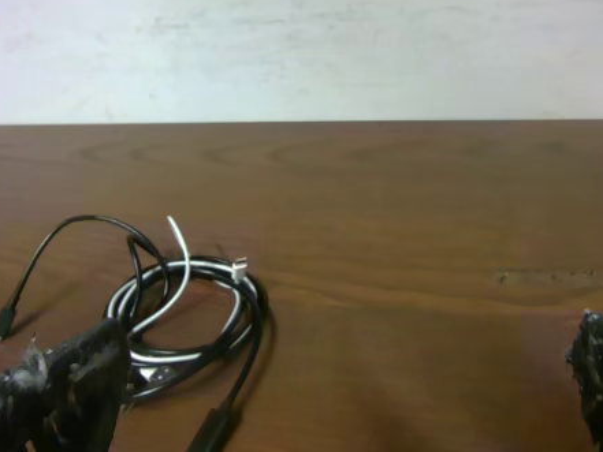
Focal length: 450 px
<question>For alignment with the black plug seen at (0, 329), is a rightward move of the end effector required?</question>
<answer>Nope.</answer>
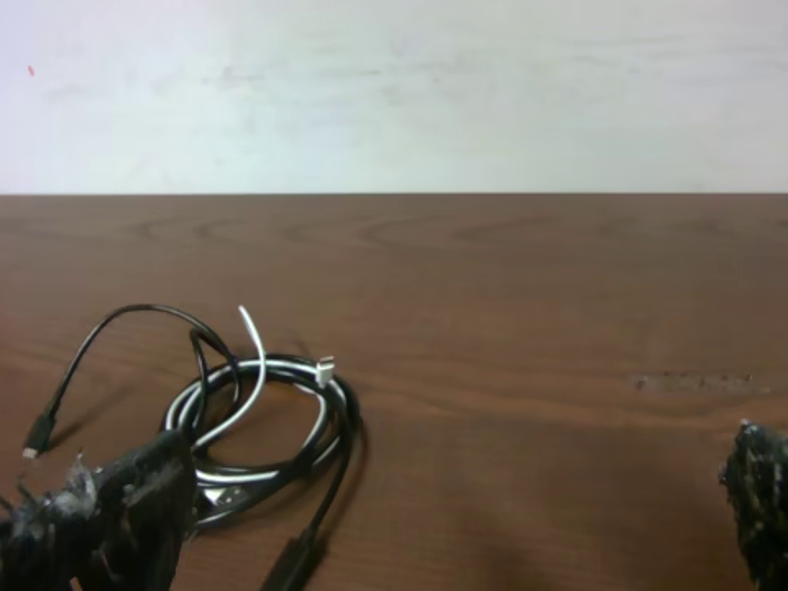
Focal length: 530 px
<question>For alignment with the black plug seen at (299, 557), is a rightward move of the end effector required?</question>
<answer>Nope.</answer>
